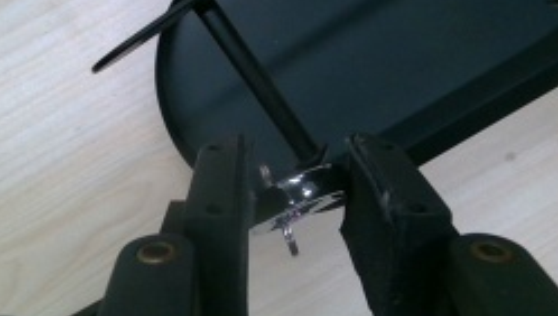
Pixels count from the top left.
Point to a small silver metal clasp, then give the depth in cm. (x=296, y=200), 11.1 centimetres
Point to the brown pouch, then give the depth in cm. I can't find the brown pouch in this picture.
